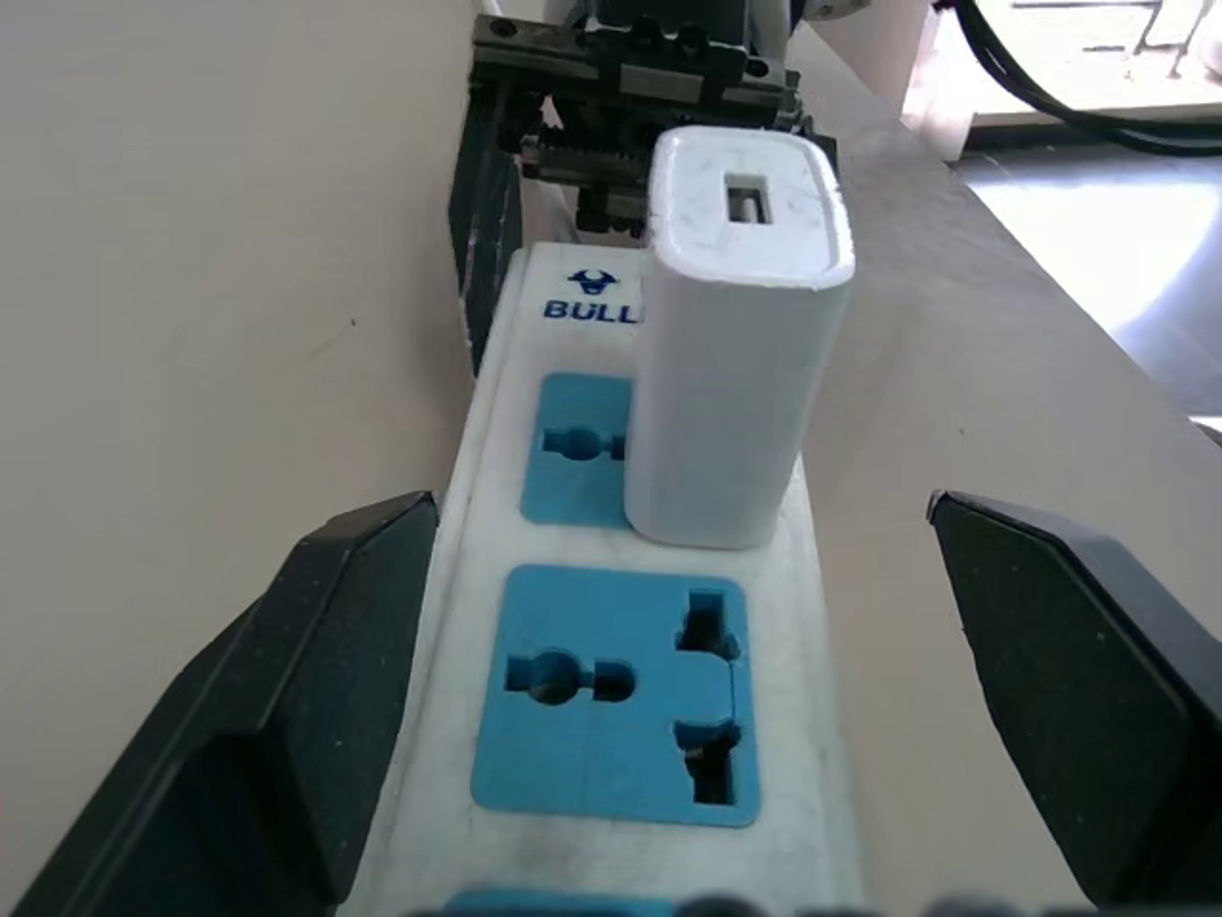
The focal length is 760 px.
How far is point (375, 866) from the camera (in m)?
0.09
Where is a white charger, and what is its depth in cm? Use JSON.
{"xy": [736, 344], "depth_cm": 9.4}
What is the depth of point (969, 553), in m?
0.09
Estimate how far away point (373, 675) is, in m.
0.08
